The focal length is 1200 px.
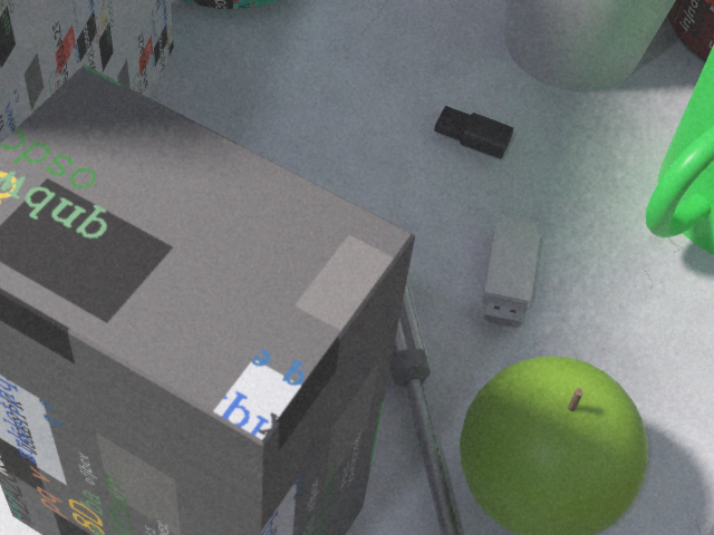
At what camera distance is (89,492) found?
0.332 metres

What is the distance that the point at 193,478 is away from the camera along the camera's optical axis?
0.282 m

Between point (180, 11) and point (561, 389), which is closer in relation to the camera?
point (561, 389)

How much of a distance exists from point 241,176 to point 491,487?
0.146 m

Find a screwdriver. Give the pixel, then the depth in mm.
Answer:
(413, 379), 426 mm

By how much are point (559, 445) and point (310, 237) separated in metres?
0.130

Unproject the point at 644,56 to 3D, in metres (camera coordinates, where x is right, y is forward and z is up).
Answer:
(0.130, 0.544, 0.096)

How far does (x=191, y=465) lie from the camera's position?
27.6cm

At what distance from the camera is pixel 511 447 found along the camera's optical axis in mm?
370

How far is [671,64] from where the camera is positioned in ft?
1.778

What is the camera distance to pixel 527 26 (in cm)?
50.9

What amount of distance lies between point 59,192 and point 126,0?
187 millimetres

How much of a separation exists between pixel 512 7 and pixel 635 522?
0.225 m

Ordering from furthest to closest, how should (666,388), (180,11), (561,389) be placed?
(180,11) > (666,388) > (561,389)

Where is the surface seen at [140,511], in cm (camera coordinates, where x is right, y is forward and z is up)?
(-5.8, 32.1, -6.5)

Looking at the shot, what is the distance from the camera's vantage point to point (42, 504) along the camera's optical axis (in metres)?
0.366

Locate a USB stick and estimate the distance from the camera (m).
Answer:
[475,132], 0.496 m

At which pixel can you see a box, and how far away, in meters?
[162,323], 0.261 meters

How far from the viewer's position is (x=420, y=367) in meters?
0.425

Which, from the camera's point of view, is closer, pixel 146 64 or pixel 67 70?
pixel 67 70
